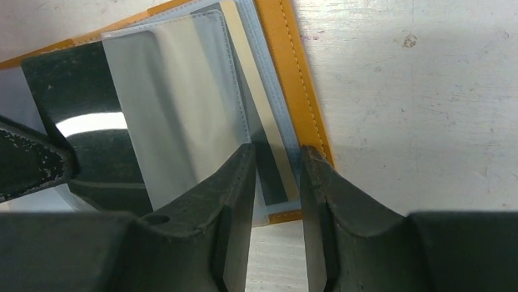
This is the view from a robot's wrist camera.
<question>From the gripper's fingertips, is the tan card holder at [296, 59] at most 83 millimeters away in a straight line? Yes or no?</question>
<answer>yes</answer>
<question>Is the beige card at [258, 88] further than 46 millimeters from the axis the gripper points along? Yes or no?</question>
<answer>no</answer>
